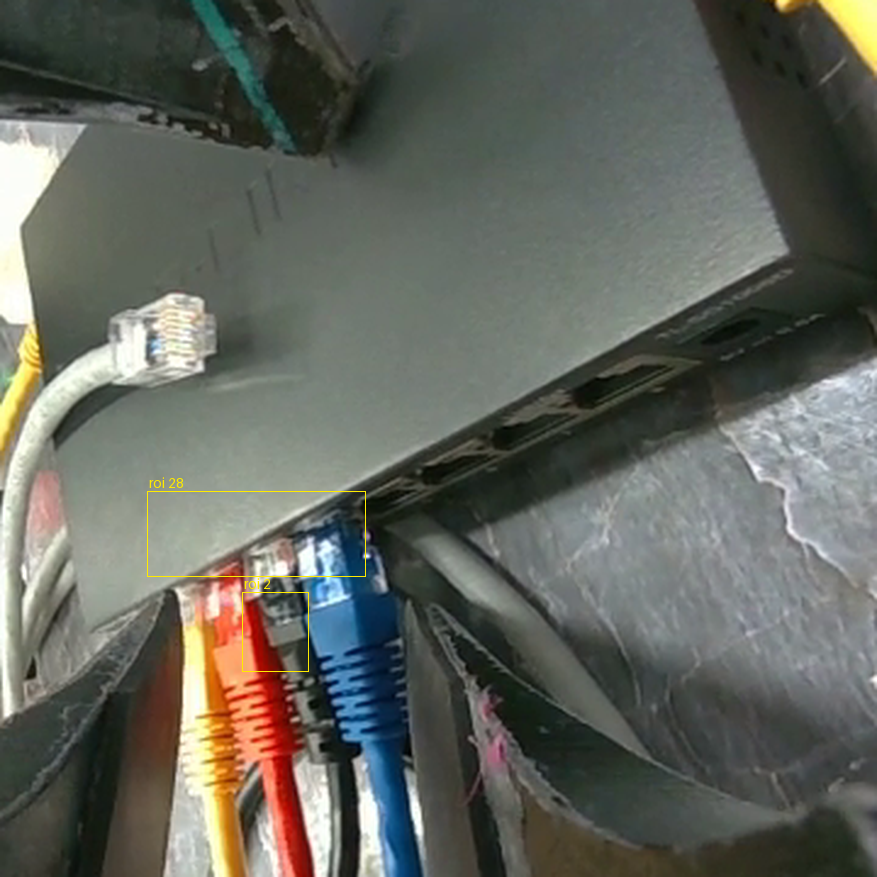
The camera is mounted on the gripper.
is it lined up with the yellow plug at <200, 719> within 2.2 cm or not No.
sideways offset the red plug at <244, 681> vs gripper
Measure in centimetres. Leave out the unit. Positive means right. -0.9
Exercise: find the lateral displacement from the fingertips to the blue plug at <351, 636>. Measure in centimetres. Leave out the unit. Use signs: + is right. 0.9
